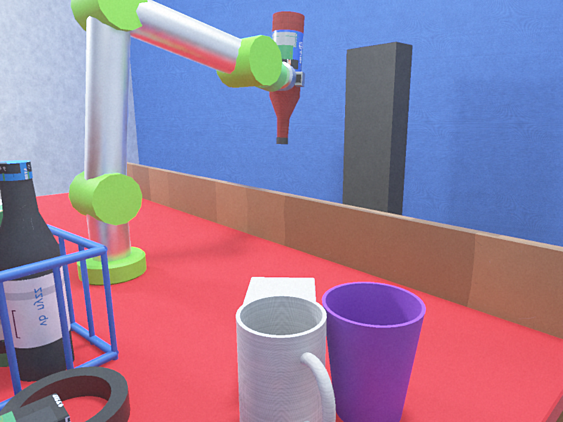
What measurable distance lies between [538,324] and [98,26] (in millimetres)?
761

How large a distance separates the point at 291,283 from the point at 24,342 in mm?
284

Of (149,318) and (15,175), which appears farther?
(149,318)

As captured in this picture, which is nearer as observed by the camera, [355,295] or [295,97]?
[355,295]

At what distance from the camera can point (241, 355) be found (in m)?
0.331

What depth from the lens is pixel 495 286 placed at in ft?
1.833

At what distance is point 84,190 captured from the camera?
0.656m

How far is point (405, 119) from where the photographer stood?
2.479 m

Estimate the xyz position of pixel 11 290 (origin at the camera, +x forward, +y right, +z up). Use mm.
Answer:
(409, -272, -80)

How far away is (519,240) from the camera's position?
534 millimetres

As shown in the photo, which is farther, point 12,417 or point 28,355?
point 28,355

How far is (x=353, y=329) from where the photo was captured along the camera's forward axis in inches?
13.00

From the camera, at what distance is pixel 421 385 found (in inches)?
16.60

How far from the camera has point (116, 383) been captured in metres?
0.391

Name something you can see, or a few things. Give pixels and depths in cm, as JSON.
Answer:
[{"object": "cup", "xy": [371, 349], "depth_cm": 33.0}, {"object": "bottle", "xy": [34, 290], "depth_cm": 41.4}]

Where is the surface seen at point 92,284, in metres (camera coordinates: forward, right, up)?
(0.677, -0.315, -0.123)

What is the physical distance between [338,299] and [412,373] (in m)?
0.132

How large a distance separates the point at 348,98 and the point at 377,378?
2435 mm
